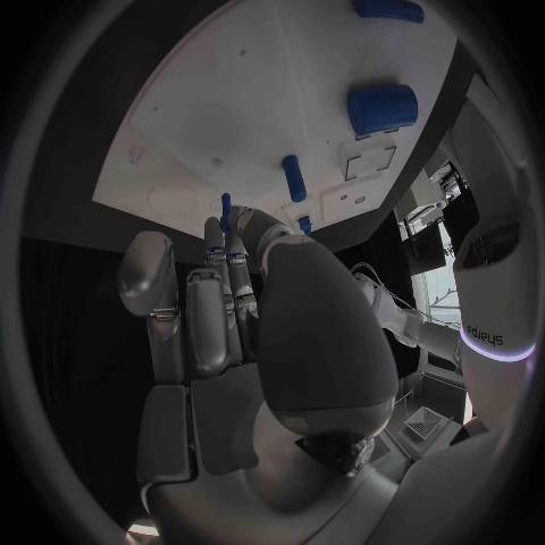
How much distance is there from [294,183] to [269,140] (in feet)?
0.126

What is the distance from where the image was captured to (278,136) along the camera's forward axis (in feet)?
0.362

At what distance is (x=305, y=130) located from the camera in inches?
4.25

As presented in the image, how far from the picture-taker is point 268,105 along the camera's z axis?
0.083 m

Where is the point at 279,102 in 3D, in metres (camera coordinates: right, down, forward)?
(0.008, -0.096, 0.083)

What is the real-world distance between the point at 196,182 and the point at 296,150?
10.6cm

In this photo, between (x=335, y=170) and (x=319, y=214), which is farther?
(x=319, y=214)

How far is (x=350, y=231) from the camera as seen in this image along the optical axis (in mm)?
466

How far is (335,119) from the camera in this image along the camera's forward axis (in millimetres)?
110

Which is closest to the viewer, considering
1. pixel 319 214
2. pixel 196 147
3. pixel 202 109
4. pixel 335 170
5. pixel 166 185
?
pixel 202 109

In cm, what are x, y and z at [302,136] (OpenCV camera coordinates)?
(3.0, -9.6, 11.4)

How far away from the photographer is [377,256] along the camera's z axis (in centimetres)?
127.9

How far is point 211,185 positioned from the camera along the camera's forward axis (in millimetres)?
142

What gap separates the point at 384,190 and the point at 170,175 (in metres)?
0.357

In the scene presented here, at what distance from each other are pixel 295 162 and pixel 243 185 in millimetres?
61

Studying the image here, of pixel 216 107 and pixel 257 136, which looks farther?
pixel 257 136

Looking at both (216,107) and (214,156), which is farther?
(214,156)

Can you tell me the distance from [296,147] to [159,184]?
5.50 inches

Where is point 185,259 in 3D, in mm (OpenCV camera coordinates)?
(-198, -24, 331)

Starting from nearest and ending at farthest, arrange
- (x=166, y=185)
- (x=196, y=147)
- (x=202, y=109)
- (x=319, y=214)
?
(x=202, y=109)
(x=196, y=147)
(x=166, y=185)
(x=319, y=214)

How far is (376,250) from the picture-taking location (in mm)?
1284

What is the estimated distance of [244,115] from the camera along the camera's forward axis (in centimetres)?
8.6

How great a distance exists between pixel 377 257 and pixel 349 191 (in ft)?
4.628
